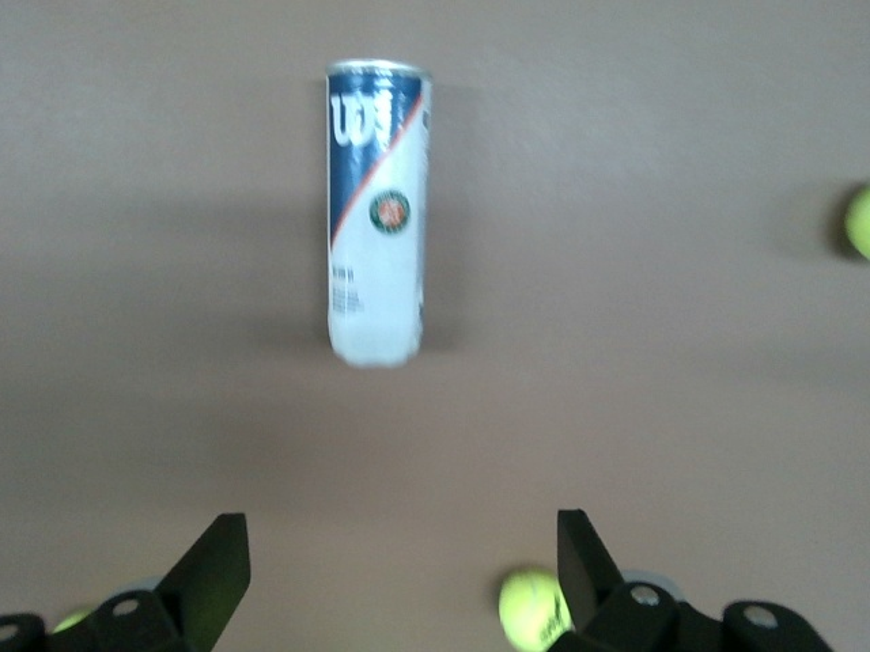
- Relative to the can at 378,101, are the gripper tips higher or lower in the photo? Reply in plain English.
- In the photo, the gripper tips appear lower than the can at 378,101.
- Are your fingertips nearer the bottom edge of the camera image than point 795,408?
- Yes.
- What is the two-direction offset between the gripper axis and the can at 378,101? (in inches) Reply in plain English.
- To line the gripper up with the can at 378,101 in its own frame, it should move 1.0 inches to the left and 7.3 inches up.
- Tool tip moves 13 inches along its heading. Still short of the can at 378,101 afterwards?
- No.
